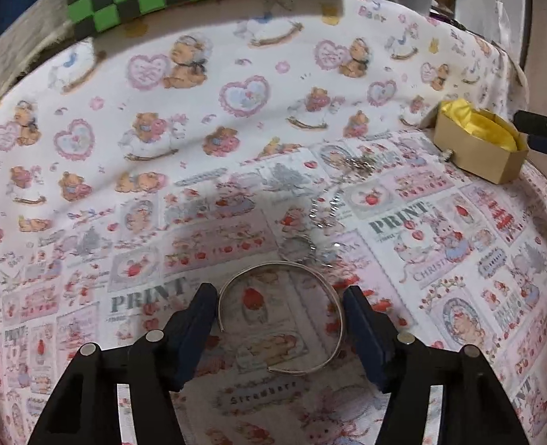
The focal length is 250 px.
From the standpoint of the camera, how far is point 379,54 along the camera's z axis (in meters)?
0.16

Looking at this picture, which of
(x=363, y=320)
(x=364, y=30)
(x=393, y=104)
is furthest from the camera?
(x=393, y=104)

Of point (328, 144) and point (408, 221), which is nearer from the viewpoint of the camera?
point (408, 221)

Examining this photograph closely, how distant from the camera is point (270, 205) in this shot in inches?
6.80

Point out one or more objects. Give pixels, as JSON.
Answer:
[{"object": "silver bangle", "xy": [283, 318]}]

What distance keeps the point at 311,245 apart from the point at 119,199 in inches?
6.64

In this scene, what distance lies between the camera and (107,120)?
0.426 feet

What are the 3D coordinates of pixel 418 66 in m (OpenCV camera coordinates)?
(0.149, -0.162, 0.180)

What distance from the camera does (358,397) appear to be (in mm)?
89

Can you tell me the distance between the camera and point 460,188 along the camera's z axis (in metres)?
0.18

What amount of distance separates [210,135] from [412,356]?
7.26 inches

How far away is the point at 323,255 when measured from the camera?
0.14 meters

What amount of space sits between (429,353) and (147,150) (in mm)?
203

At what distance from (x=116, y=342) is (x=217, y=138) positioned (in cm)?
16.1

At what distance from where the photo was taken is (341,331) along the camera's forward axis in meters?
0.11

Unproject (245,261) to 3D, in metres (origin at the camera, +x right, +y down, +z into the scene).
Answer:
(-0.017, 0.023, 0.142)

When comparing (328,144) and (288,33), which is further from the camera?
(328,144)

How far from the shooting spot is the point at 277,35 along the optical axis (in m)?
0.13
